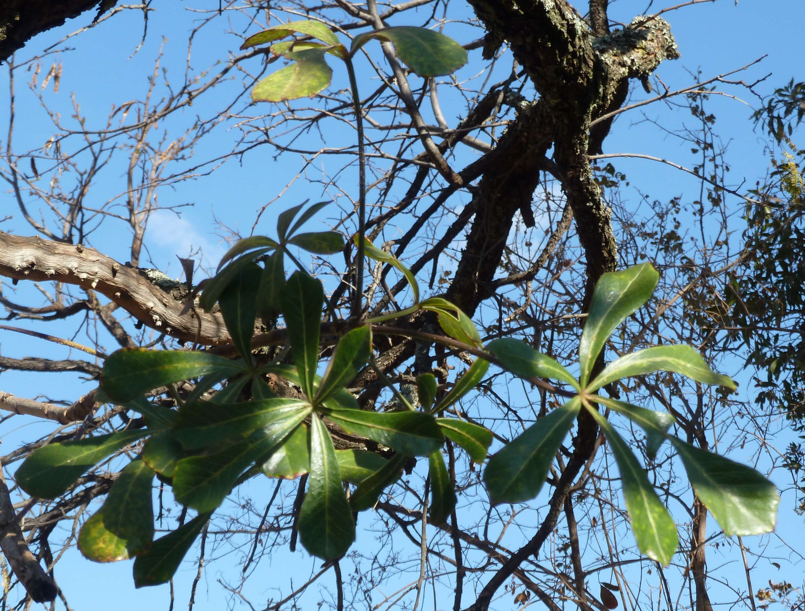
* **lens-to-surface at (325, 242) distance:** 0.524 m.
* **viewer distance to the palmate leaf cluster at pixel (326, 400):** 0.447 m.
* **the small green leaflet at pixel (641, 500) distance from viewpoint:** 0.403 m.
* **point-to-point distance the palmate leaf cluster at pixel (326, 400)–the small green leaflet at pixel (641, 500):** 0.171 m.
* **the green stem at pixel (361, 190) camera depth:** 0.461 m.
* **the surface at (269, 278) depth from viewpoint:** 0.523 m.
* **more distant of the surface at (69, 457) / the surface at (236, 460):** The surface at (69, 457).
